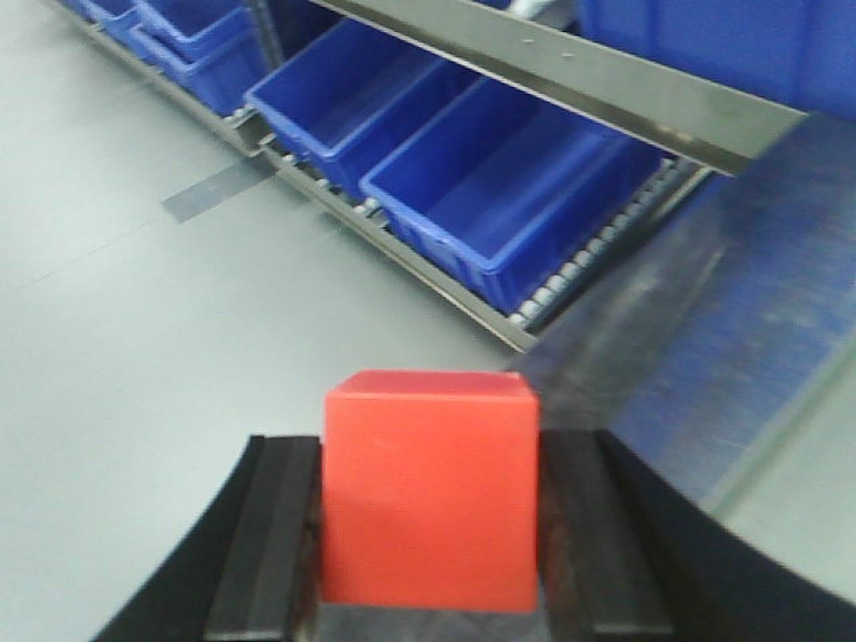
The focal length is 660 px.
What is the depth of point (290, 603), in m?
0.083
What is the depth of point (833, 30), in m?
0.425
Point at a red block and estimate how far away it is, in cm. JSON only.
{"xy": [428, 488], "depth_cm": 10.6}
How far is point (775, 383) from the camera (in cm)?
32.9
